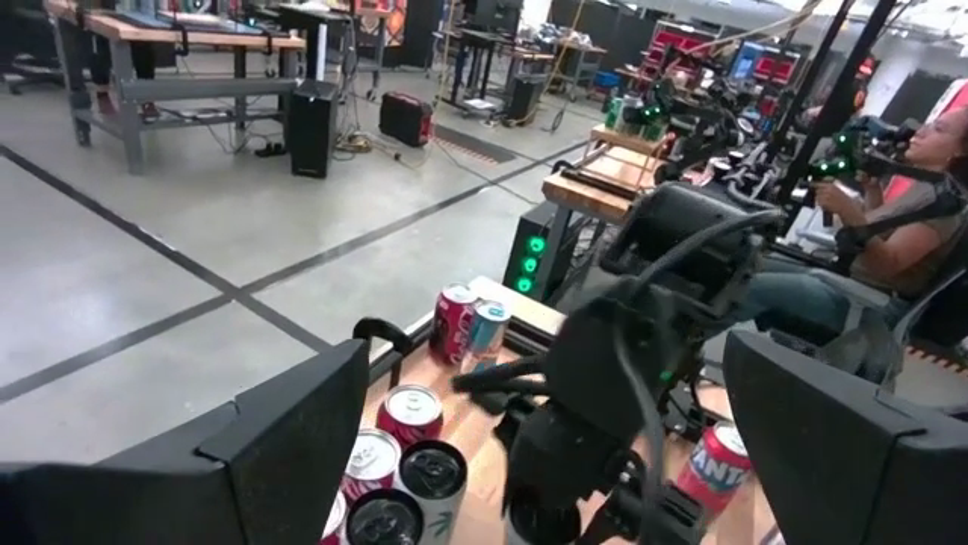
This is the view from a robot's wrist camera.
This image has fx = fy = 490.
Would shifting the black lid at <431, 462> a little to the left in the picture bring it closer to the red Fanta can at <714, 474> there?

No.

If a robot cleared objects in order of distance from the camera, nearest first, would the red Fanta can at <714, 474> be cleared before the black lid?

No.

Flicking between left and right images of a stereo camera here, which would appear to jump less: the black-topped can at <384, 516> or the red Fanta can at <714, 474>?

The red Fanta can.

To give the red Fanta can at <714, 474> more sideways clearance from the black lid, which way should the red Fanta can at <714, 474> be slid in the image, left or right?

Right.

